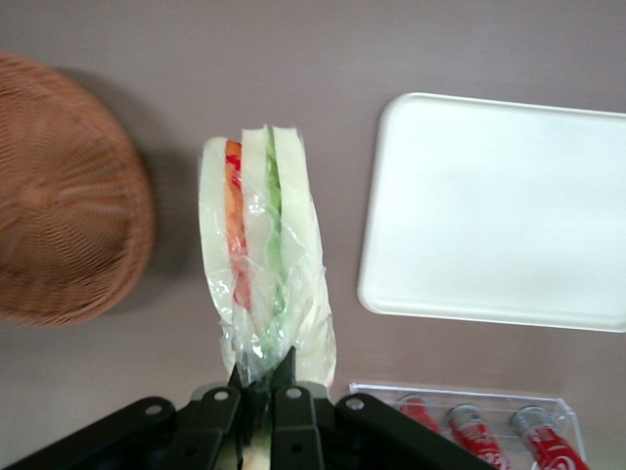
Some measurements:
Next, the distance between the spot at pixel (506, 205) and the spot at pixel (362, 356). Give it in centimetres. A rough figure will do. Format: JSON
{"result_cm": 27}
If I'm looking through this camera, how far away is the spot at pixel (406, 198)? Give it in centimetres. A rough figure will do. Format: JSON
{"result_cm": 45}
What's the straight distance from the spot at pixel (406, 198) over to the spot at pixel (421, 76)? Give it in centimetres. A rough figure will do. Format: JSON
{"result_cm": 13}
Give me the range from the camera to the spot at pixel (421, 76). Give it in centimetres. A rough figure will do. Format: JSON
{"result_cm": 41}
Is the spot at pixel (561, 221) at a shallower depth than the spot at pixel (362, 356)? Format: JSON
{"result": true}
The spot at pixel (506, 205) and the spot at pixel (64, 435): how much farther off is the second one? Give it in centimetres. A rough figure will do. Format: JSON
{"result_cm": 12}
